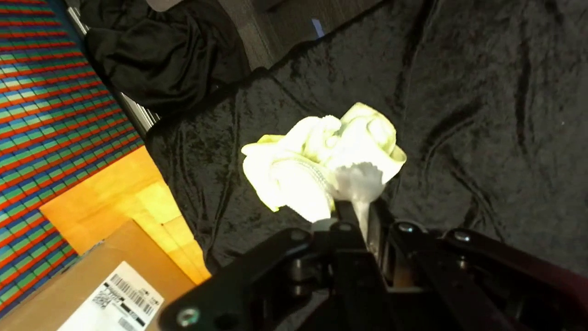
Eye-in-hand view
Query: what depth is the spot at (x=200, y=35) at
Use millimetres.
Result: 1327
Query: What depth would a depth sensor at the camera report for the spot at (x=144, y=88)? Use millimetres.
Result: 1412
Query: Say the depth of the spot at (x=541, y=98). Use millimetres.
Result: 467
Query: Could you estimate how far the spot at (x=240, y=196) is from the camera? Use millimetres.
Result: 593
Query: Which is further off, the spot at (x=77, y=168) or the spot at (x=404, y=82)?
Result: spot at (x=77, y=168)
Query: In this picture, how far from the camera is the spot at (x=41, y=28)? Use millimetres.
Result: 1167
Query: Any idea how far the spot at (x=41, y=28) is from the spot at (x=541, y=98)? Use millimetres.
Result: 1458
